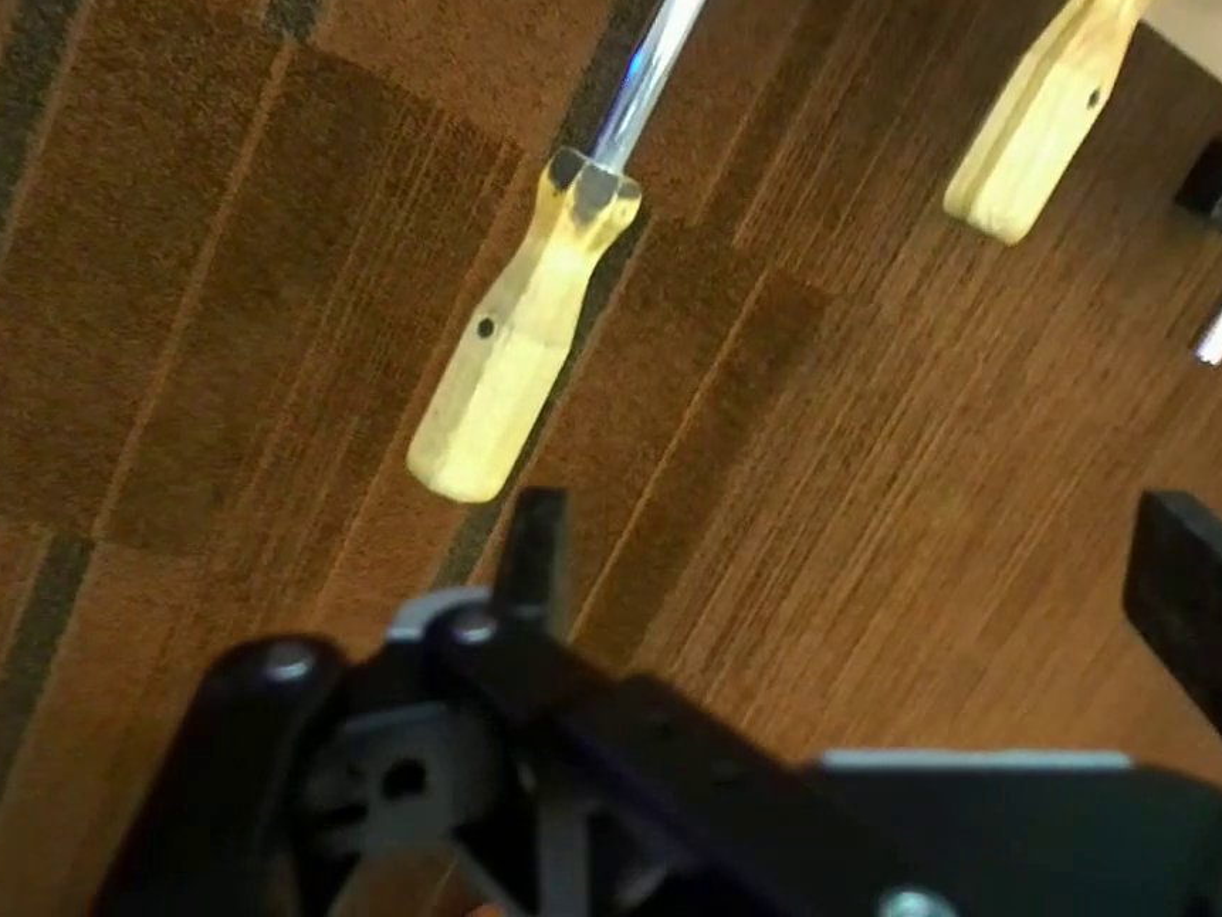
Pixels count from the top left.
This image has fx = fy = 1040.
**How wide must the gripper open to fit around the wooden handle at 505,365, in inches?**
1.3 inches

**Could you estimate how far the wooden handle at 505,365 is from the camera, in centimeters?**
33.9 centimeters

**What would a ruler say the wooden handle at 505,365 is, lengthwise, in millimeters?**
121 millimeters

